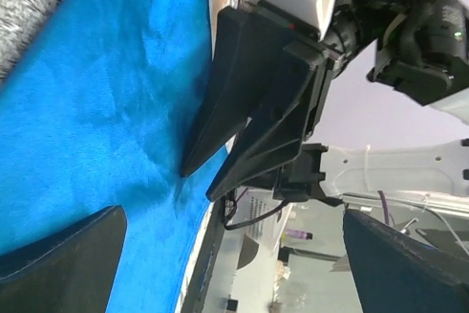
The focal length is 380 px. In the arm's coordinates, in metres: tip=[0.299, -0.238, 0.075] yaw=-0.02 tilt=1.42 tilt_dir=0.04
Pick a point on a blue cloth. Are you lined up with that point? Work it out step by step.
Blue cloth: pixel (81, 134)
Going straight down, the gripper lands at: (97, 197)
Error right in the picture ≈ 0.004 m
Error up in the picture ≈ 0.030 m
Picture right, in the arm's axes = (cos(yaw), sin(yaw)) = (cos(-0.02), sin(-0.02)) = (1.000, -0.020)
Picture up, in the arm's axes = (-sin(yaw), cos(yaw)) = (0.020, 1.000)
Move = error right × picture right + error up × picture up = 0.004 × (1.000, -0.020) + 0.030 × (0.020, 1.000) = (0.005, 0.030) m
Target = tip + move = (0.299, -0.238) + (0.005, 0.030) = (0.304, -0.208) m
Length of the move = √(0.005² + 0.030²) = 0.030 m
Lined up (within 0.02 m)? 0.030 ≥ 0.02, so no
